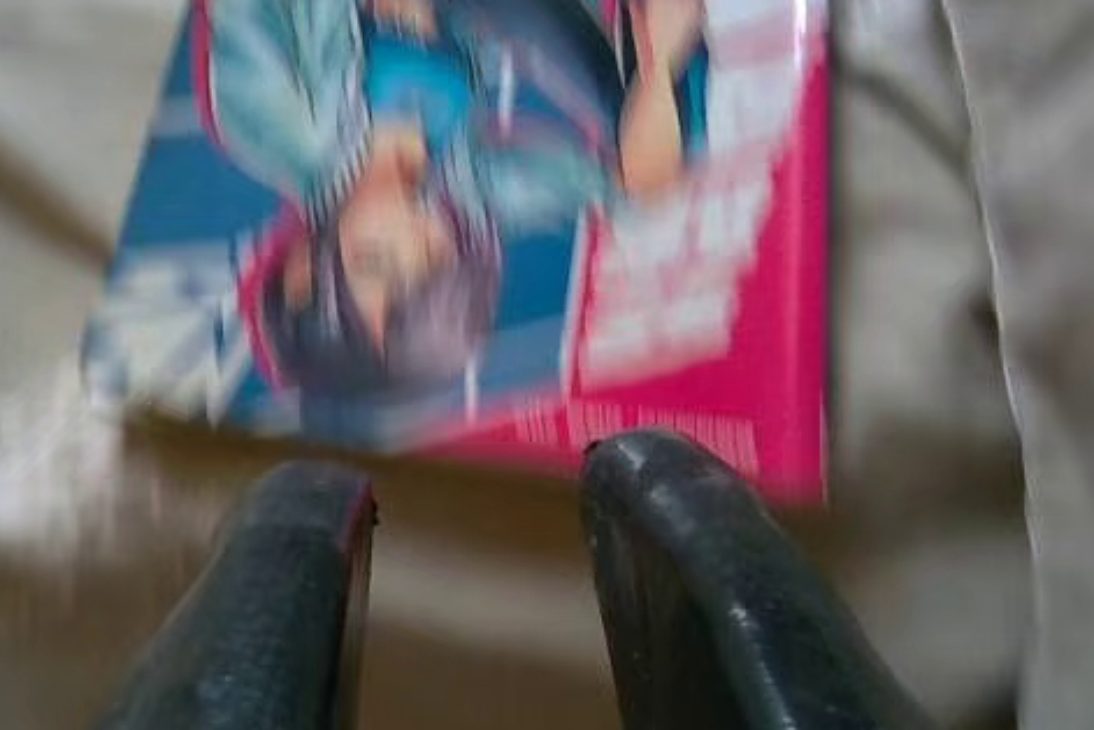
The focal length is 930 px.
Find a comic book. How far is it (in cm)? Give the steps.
Pixel: (477, 198)
Edge pixels: (133, 191), (825, 191)
Size in the image = 825 - 133 = 692 px
Real size ~ 15.0 cm
Depth = focal length * real size / size in the image = 930 * 15.0 / 692 = 20.2 cm
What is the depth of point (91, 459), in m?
0.189
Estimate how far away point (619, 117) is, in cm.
20.2
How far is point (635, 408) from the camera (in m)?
0.181
